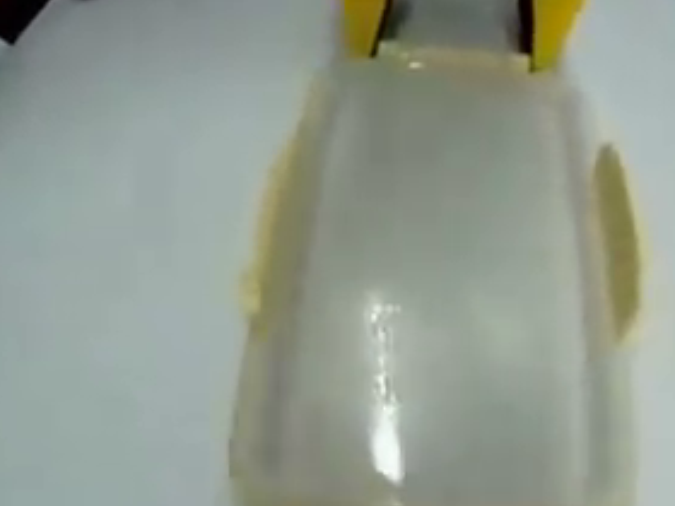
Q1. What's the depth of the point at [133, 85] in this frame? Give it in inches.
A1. Depth: 8.8 inches.

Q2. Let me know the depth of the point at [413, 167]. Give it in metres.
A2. It's 0.175 metres away.

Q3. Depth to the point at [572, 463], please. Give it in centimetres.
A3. 11.9 centimetres from the camera.

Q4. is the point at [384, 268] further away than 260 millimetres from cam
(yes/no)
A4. No

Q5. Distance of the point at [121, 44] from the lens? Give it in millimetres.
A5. It's about 247 millimetres away.

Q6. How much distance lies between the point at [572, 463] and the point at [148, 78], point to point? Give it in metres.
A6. About 0.236 metres apart.

